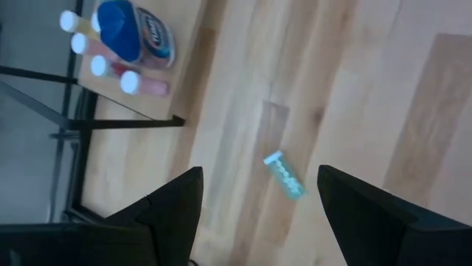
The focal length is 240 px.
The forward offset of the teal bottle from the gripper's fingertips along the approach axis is 18.3 cm.
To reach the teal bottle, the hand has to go right.
